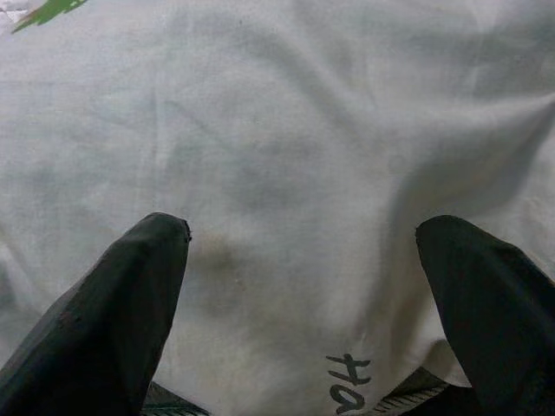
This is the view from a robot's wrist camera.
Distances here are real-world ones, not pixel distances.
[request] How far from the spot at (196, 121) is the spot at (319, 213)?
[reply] About 0.048 meters apart.
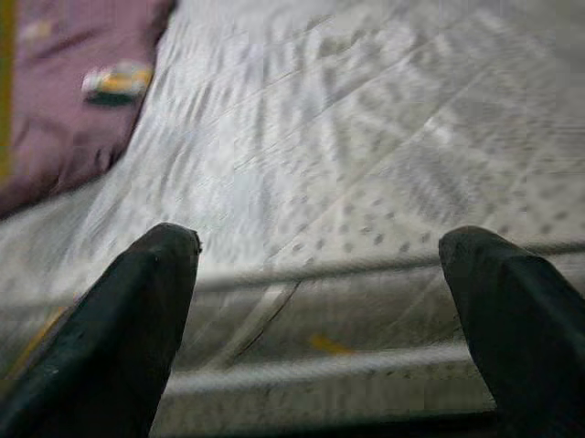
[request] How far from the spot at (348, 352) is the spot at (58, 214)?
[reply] About 0.257 meters apart.
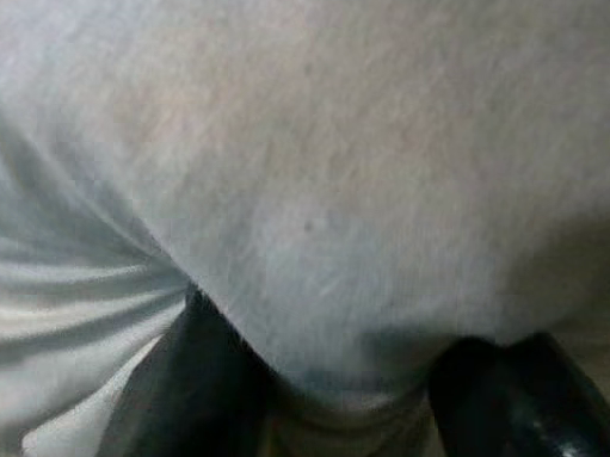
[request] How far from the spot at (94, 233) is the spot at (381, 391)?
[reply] About 0.049 meters apart.
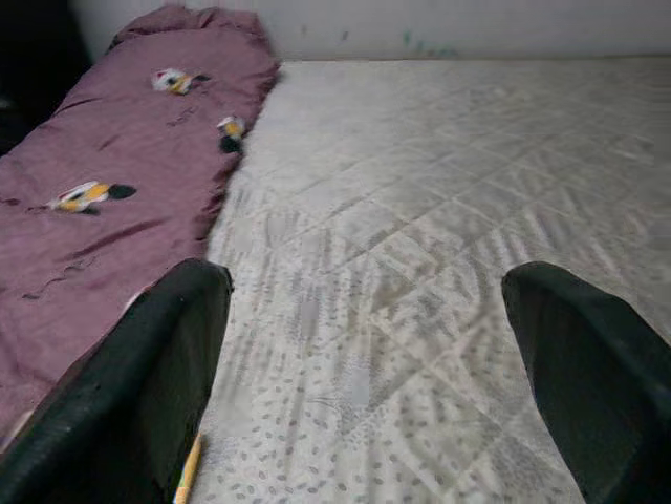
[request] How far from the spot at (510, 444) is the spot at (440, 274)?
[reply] About 0.231 meters apart.
